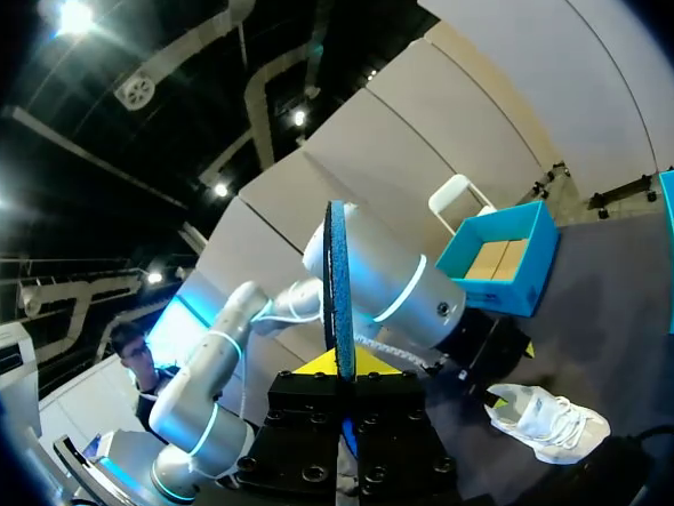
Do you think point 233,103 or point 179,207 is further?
point 179,207

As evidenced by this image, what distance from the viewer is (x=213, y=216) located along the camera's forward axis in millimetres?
5481

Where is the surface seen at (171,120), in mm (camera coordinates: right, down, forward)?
(-2920, -2337, 3007)

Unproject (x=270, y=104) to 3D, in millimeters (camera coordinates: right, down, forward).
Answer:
(-1484, -3232, 4383)

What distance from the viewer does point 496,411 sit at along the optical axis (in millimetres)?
303

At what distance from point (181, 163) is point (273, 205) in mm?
3987

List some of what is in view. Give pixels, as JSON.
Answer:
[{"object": "shoe", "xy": [544, 419]}]

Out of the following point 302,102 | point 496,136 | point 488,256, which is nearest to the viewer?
point 488,256

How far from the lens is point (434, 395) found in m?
0.54

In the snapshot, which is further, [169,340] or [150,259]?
[150,259]

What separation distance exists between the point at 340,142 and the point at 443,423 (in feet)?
6.61

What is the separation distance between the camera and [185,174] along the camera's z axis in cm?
436.2

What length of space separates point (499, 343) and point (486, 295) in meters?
0.36

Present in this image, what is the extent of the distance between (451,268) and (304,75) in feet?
17.25

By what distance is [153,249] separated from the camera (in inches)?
189.72

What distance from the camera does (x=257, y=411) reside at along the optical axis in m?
1.73

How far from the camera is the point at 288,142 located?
5.18 m

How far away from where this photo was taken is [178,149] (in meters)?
3.68
